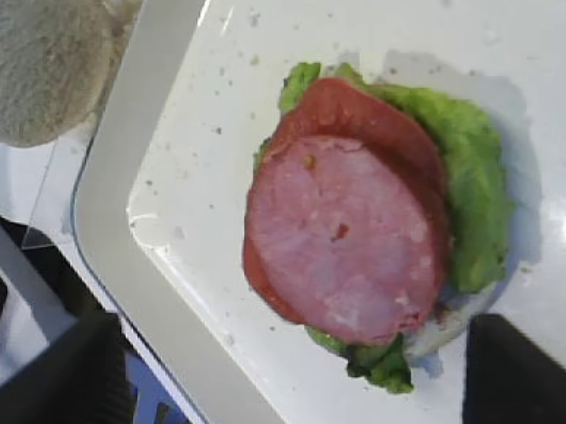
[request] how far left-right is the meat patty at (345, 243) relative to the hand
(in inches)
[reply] right by 0.6
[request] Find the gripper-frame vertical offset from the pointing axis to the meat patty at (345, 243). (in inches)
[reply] down by 0.8
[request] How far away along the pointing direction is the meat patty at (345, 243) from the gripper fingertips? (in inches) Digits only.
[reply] 3.3
